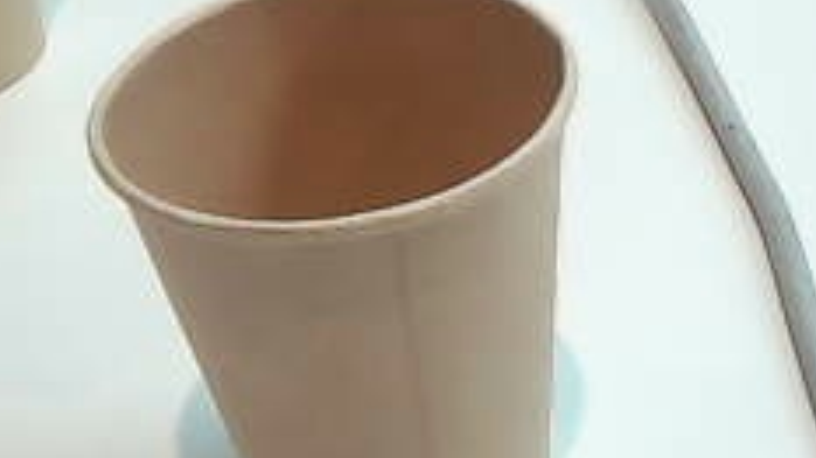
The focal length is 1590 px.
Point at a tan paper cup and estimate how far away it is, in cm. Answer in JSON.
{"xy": [330, 148], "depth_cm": 29.2}
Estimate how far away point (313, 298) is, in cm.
22.9
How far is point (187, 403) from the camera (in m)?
0.325
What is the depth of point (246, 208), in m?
0.286
